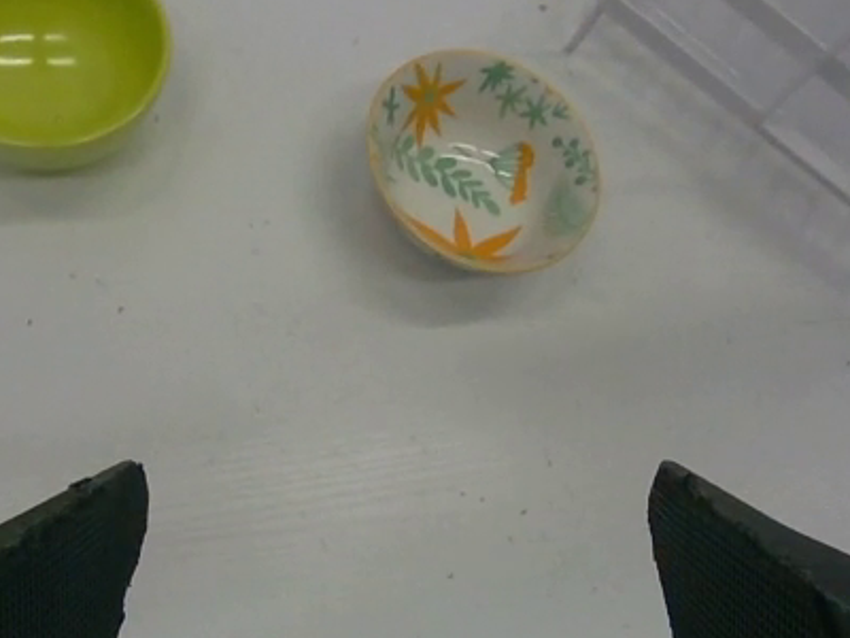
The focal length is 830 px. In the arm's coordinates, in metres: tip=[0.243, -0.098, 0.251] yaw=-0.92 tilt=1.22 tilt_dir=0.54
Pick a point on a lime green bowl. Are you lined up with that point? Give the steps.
Lime green bowl: at (26, 32)
Going straight down, the gripper lands at: (250, 624)
Offset right in the image ≈ -0.126 m
Offset up in the image ≈ 0.256 m
Image right, in the arm's axes = (cos(yaw), sin(yaw)) = (cos(-0.92), sin(-0.92)) = (0.606, -0.796)
Image up, in the arm's axes = (-sin(yaw), cos(yaw)) = (0.796, 0.606)
Move = offset right * image right + offset up * image up = -0.126 * (0.606, -0.796) + 0.256 * (0.796, 0.606) = (0.127, 0.255) m
New position = tip + move = (0.243, -0.098) + (0.127, 0.255) = (0.370, 0.157) m
Length of the move = sqrt(0.127^2 + 0.255^2) = 0.285 m
Lined up (within 0.02 m)? 0.285 >= 0.02, so no
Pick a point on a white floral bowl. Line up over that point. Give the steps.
White floral bowl: at (485, 162)
Going straight down, the gripper lands at: (250, 624)
Offset right in the image ≈ 0.105 m
Offset up in the image ≈ 0.243 m
Image right, in the arm's axes = (cos(yaw), sin(yaw)) = (cos(-0.92), sin(-0.92)) = (0.606, -0.796)
Image up, in the arm's axes = (-sin(yaw), cos(yaw)) = (0.796, 0.606)
Move = offset right * image right + offset up * image up = 0.105 * (0.606, -0.796) + 0.243 * (0.796, 0.606) = (0.257, 0.064) m
New position = tip + move = (0.243, -0.098) + (0.257, 0.064) = (0.500, -0.034) m
Length of the move = sqrt(0.257^2 + 0.064^2) = 0.265 m
Lined up to begin with (within 0.02 m)? 0.265 >= 0.02, so no
